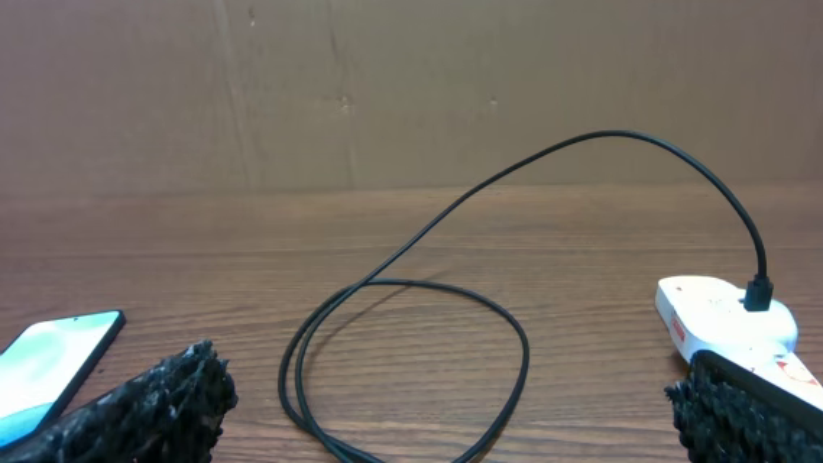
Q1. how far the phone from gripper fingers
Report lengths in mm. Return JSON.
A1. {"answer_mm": 417}

